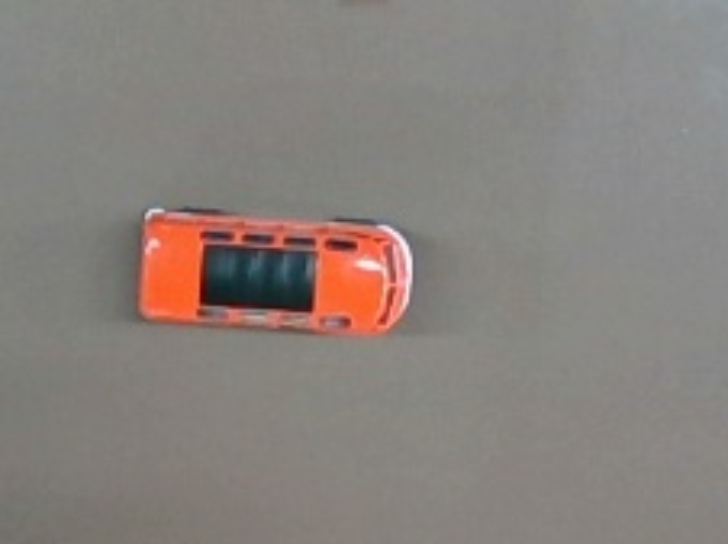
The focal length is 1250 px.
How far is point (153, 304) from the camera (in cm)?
55.5
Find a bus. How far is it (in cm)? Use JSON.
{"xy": [268, 275], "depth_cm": 54.8}
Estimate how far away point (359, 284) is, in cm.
55.1
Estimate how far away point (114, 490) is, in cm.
61.3
